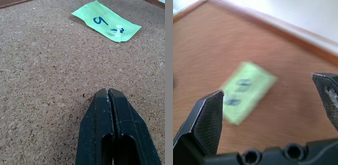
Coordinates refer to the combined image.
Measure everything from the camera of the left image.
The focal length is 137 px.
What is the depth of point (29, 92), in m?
0.10
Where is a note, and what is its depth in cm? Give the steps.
Location: (106, 21)
Edges: (81, 7), (132, 36)
Apparent span = sqrt((132 - 81)^2 + (36 - 7)^2) = 59 px
Real span ≈ 7.7 cm
Depth = focal length * real span / apparent span = 137 * 7.7 / 59 = 17.9 cm
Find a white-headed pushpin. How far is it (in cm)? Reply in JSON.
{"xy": [118, 31], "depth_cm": 16.4}
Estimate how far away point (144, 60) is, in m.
0.14
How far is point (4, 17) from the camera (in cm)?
15.3
